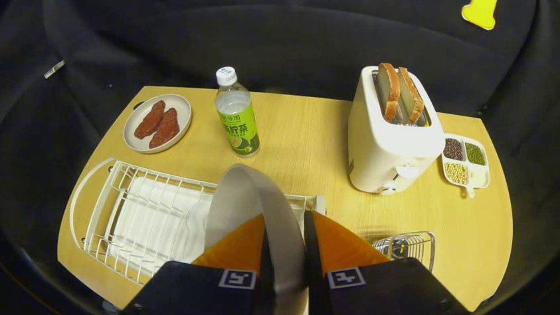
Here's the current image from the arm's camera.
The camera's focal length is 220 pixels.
**Question:** I'm trying to tell which is farther from the camera, the white toaster or the wooden table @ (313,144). Return JSON.
**Answer:** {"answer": "wooden table"}

**Question:** Before I do anything, I need to know how wide the green-labelled bottle is. (in cm) Return JSON.
**Answer:** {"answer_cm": 5.4}

